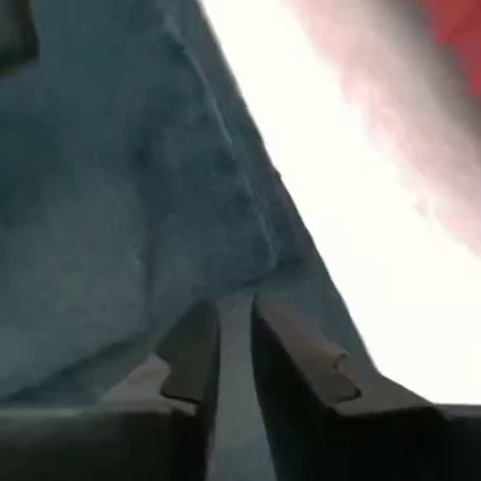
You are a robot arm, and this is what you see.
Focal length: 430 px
Input: Is the denim @ (24, 209) sitting left or right of the fingertips?
Options: right | left
Output: left
Input: Give me the range from the camera to the denim @ (24, 209).
Options: 18.8 cm | 43.3 cm | 12.4 cm | 28.6 cm
Output: 18.8 cm
Input: What is the vertical displacement of the denim @ (24, 209) from the gripper axis in the tool frame?
Output: up: 0.3 cm
